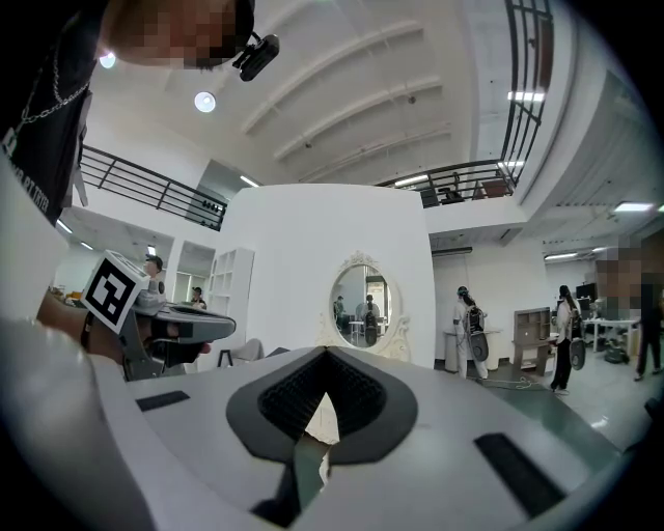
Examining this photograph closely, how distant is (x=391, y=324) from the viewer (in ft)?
2.858

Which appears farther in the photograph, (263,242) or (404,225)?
(263,242)

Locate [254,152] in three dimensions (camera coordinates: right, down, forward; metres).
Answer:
(-2.351, -3.647, 4.013)

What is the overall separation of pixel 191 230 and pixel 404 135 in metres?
6.149

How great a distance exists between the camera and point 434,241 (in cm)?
259.9

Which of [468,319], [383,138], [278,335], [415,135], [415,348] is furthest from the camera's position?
[383,138]

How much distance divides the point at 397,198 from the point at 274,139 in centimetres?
510.6

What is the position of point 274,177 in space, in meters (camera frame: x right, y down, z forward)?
(-1.824, -3.017, 4.642)

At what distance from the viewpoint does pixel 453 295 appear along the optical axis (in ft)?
8.650

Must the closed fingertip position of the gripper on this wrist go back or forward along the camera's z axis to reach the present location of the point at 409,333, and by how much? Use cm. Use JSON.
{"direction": "forward", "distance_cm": 72.3}

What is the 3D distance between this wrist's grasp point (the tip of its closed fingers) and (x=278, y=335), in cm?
151.5

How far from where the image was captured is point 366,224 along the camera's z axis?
3.732 ft

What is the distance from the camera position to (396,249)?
0.978 meters

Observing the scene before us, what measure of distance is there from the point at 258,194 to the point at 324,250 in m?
1.925

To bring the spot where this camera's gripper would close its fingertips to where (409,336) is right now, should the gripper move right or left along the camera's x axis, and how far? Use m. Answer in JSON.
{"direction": "right", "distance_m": 0.481}

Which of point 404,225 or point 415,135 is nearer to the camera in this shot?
point 404,225

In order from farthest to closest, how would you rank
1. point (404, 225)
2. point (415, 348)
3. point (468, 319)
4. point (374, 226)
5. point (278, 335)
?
point (468, 319) → point (278, 335) → point (374, 226) → point (404, 225) → point (415, 348)

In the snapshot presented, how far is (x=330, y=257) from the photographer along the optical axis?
4.109 feet

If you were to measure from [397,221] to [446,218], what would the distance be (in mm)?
1745

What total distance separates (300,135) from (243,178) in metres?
2.190

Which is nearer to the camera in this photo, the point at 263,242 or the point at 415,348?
the point at 415,348

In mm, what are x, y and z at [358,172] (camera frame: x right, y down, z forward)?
(1017, -3320, 4891)

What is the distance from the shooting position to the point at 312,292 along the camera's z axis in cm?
127.6

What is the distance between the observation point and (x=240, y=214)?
264.6 cm

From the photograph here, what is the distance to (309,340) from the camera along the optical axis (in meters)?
1.195

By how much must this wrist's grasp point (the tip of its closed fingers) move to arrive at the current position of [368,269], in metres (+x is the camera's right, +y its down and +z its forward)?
(0.282, -0.046, 0.959)

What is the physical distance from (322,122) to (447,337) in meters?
6.093
